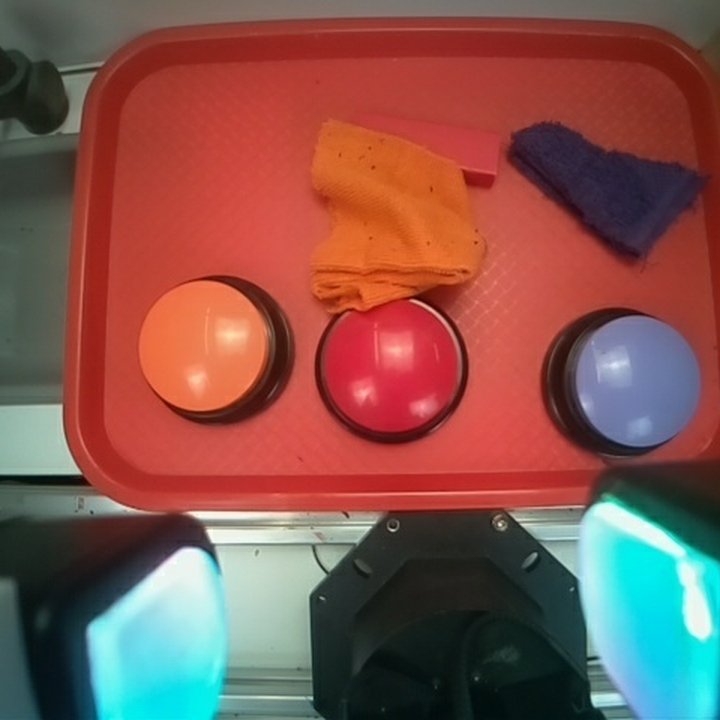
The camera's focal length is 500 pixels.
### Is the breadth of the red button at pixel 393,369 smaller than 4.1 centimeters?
No.

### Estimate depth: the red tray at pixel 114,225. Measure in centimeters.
The depth is 30.3 centimeters.

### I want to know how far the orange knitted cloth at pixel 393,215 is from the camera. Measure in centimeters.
26.0 centimeters, roughly.

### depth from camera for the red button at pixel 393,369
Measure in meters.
About 0.259 meters.

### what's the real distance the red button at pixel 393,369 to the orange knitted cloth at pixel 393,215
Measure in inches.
Roughly 3.2 inches in a straight line.

